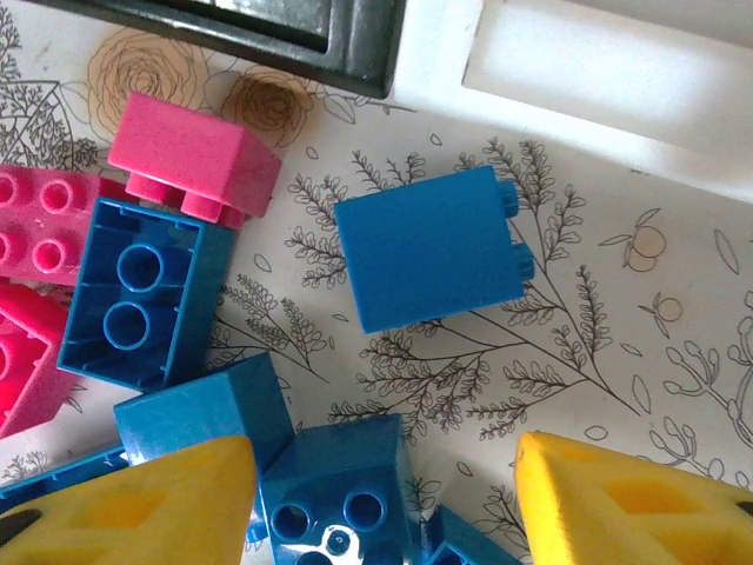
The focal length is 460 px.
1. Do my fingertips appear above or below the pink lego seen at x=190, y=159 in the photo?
below
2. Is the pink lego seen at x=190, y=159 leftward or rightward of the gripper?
left
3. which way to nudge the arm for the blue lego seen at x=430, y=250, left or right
right
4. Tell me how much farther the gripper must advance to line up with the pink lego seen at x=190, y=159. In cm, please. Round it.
~4 cm
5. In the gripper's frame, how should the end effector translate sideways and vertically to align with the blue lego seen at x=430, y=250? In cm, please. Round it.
1 cm to the right / 3 cm up
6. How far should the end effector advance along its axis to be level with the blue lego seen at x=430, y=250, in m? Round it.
~0.03 m
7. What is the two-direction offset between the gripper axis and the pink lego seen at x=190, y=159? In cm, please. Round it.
5 cm to the left / 5 cm up
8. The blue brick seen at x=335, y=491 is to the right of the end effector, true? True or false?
false
